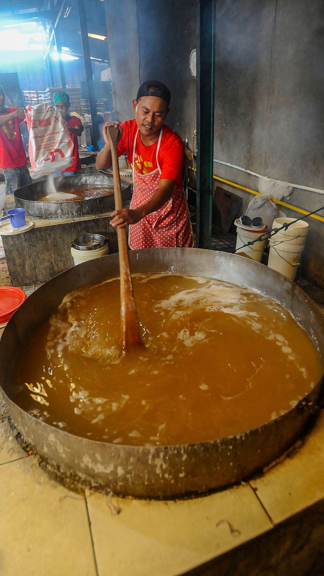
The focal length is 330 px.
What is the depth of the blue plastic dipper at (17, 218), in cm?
400.4
